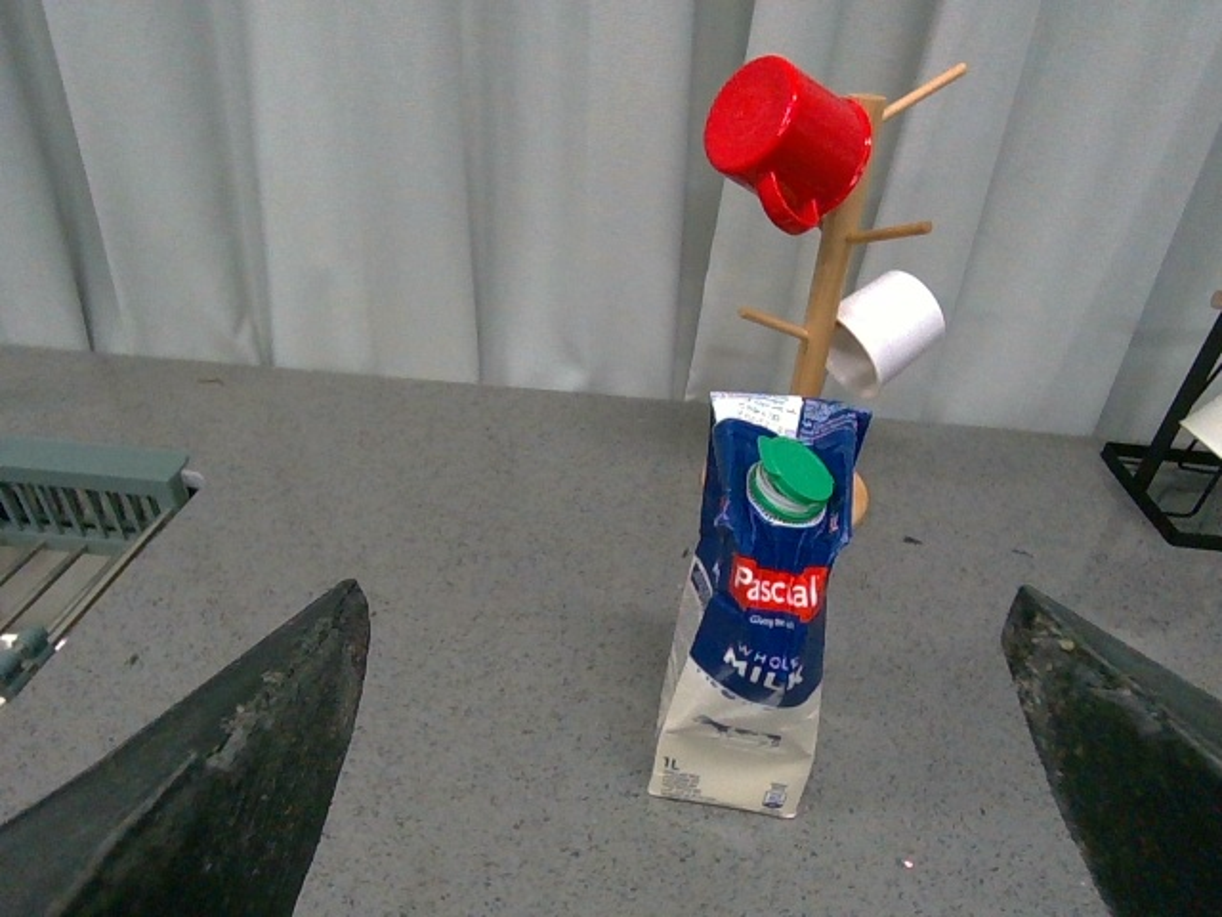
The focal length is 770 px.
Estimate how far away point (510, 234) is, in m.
0.658
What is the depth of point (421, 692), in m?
0.427
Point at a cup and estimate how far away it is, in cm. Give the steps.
Position in the image: (795, 142)
Edge pixels: (728, 81), (849, 194)
Size in pixels = sqrt((849 - 728)^2 + (194 - 81)^2) = 166 px
Real size ≈ 9.3 cm
Distance from the camera = focal length * real size / size in pixels = 770 * 9.3 / 166 = 43.1 cm
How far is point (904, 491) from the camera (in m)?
0.620
